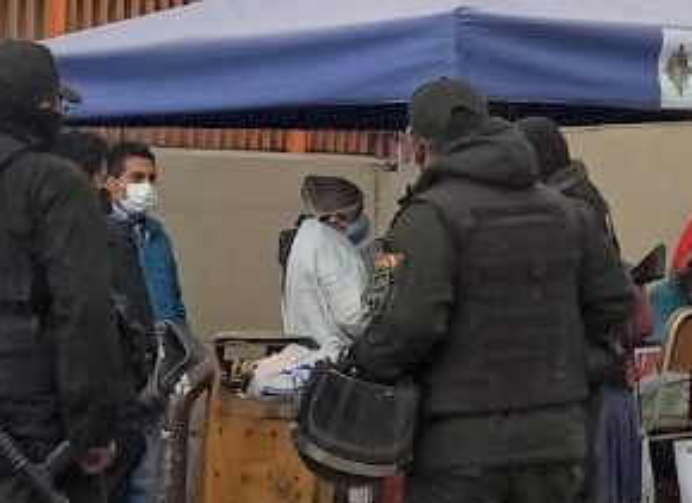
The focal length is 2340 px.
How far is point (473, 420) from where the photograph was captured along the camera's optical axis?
18.5ft

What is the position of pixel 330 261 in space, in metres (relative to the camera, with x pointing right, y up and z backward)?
(-0.06, -0.04, -9.83)

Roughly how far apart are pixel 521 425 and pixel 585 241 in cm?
57

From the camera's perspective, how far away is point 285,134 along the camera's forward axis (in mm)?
15285

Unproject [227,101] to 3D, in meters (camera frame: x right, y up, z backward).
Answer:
(-0.43, 0.54, -8.53)

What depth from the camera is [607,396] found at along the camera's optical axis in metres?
8.78

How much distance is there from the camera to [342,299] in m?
9.81

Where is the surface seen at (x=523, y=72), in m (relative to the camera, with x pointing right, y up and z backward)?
(0.61, 0.62, -8.07)

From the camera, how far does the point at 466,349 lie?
18.7 feet

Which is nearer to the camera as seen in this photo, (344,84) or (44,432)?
(44,432)

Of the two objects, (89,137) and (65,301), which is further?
(89,137)

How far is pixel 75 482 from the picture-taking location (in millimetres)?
5729

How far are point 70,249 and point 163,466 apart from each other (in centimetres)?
216

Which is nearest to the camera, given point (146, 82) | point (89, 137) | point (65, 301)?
point (65, 301)

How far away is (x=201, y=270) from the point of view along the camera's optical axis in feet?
47.4

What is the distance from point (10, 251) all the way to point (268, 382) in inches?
85.1

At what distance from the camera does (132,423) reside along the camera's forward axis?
7.18 metres

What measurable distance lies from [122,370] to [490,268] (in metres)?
0.97

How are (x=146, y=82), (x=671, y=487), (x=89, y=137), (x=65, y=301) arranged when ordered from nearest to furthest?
(x=65, y=301), (x=89, y=137), (x=146, y=82), (x=671, y=487)

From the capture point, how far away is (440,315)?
18.4 ft

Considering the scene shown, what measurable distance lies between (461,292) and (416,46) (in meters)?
2.44

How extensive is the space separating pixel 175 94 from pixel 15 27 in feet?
16.8
